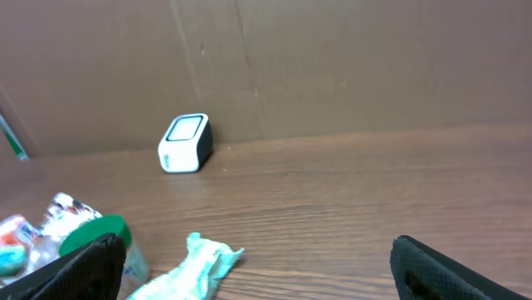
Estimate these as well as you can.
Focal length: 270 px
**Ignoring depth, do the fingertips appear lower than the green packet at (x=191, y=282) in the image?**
no

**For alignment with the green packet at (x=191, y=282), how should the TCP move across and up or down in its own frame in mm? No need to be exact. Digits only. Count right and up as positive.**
-75, -170

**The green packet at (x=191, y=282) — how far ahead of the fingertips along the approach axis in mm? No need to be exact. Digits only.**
122

